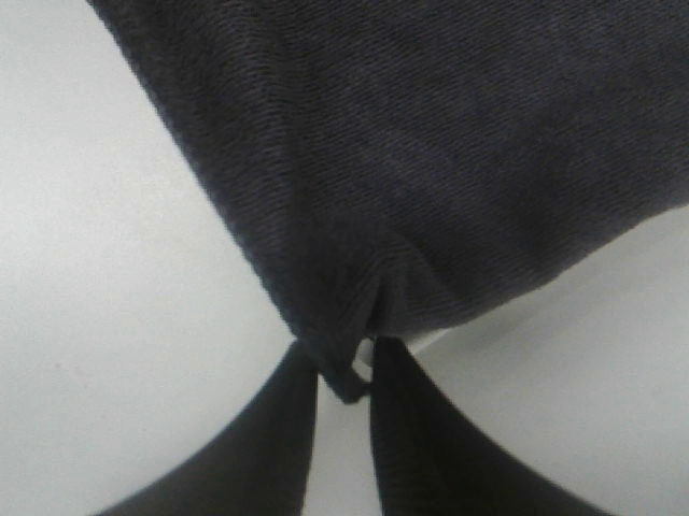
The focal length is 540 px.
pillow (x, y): Not in frame
